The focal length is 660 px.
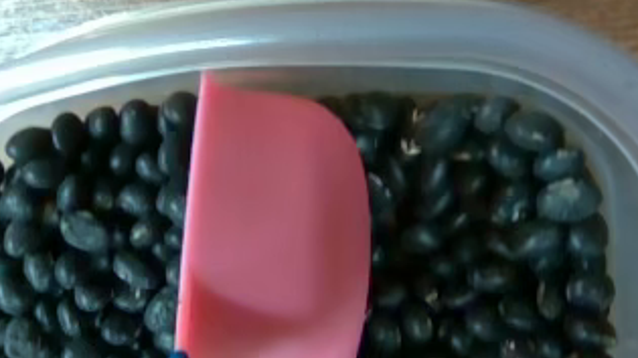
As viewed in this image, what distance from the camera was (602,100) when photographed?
98 millimetres

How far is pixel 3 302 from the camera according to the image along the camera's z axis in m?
0.145

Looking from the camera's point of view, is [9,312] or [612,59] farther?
[9,312]

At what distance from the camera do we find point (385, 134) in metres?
0.145

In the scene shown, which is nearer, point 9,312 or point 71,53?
point 71,53

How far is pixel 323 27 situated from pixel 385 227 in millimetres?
54

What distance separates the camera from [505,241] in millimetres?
141

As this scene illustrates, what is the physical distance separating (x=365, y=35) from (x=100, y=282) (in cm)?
8.5

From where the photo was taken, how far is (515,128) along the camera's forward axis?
135mm

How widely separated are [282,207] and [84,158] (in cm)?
5.2

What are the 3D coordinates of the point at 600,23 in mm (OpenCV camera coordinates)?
(62, -35, 163)

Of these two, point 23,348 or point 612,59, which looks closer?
point 612,59

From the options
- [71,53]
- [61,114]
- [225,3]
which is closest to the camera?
[71,53]

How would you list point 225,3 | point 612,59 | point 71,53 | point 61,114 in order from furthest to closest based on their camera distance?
point 225,3 > point 61,114 > point 71,53 > point 612,59

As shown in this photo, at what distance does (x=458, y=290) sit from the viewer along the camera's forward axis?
0.145 meters

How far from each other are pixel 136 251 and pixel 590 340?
9.5 centimetres

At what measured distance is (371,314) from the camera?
0.148 meters

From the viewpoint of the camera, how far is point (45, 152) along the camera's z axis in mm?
143

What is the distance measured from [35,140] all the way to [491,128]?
0.097 m

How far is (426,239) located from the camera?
0.469 feet

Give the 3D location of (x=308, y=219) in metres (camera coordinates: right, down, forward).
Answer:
(-0.003, 0.008, 0.130)

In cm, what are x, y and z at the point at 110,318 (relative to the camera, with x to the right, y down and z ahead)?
(-4.9, 3.3, 14.8)

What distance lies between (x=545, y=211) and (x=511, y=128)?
1.7cm
